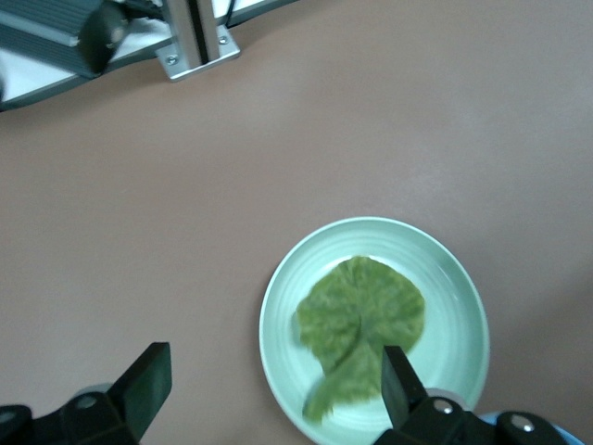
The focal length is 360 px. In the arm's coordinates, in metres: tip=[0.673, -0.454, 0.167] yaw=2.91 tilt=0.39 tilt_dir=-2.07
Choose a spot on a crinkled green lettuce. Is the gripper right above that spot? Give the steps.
Crinkled green lettuce: pixel (363, 308)
Where the gripper would land: (270, 348)
Error right in the picture ~ 0.084 m
Error up in the picture ~ 0.032 m
Picture right, in the arm's axes = (cos(yaw), sin(yaw)) = (cos(2.91), sin(2.91)) = (-0.973, 0.230)
Picture up, in the arm's axes = (-sin(yaw), cos(yaw)) = (-0.230, -0.973)
Move = error right * picture right + error up * picture up = 0.084 * (-0.973, 0.230) + 0.032 * (-0.230, -0.973) = (-0.089, -0.012) m
Target = tip + move = (0.673, -0.454) + (-0.089, -0.012) = (0.584, -0.466) m
Length of the move = sqrt((-0.089)**2 + (-0.012)**2) = 0.090 m
Lined up (within 0.02 m)? 0.090 >= 0.02, so no
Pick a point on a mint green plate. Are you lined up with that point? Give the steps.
Mint green plate: pixel (449, 354)
Where the gripper would land: (270, 348)
Error right in the picture ~ 0.160 m
Error up in the picture ~ -0.009 m
Picture right, in the arm's axes = (cos(yaw), sin(yaw)) = (cos(2.91), sin(2.91)) = (-0.973, 0.230)
Picture up, in the arm's axes = (-sin(yaw), cos(yaw)) = (-0.230, -0.973)
Move = error right * picture right + error up * picture up = 0.160 * (-0.973, 0.230) + (-0.009) * (-0.230, -0.973) = (-0.154, 0.046) m
Target = tip + move = (0.673, -0.454) + (-0.154, 0.046) = (0.519, -0.408) m
Length of the move = sqrt((-0.154)**2 + 0.046**2) = 0.161 m
Lined up (within 0.02 m)? 0.161 >= 0.02, so no
